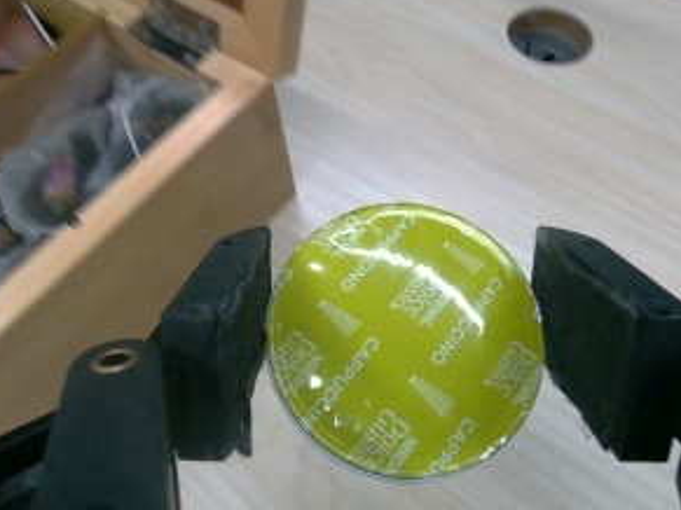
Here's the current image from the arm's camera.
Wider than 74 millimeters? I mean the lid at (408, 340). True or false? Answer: false
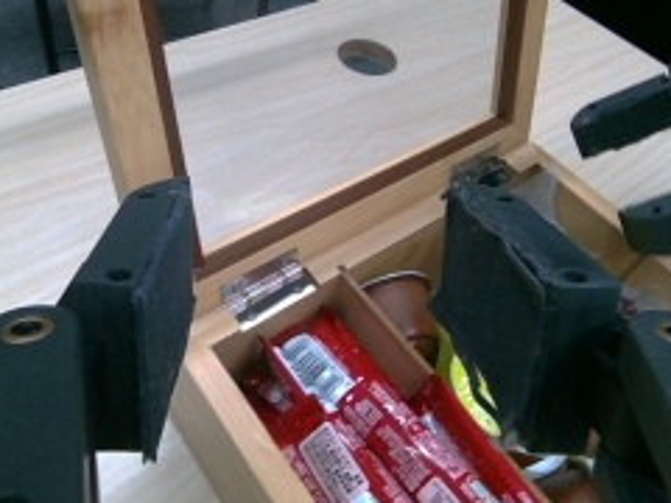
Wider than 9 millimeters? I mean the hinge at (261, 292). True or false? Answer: true
